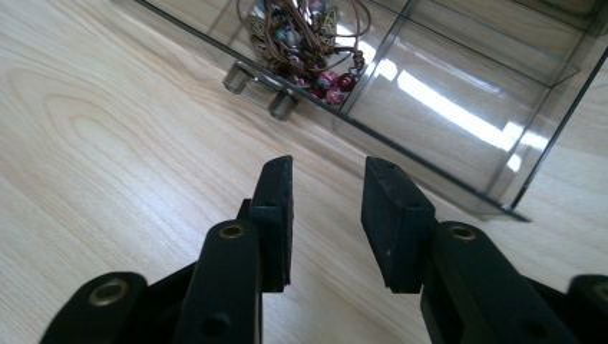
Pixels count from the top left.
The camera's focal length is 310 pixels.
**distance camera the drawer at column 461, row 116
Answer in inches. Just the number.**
5.6

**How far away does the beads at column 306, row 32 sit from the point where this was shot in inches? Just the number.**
5.8

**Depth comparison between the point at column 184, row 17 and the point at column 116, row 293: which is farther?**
point at column 184, row 17

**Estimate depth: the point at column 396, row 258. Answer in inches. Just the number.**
3.0

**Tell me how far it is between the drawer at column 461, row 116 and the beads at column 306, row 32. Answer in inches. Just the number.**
3.2

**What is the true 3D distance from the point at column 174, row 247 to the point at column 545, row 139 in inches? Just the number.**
7.0

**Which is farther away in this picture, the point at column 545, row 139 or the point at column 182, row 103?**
point at column 182, row 103

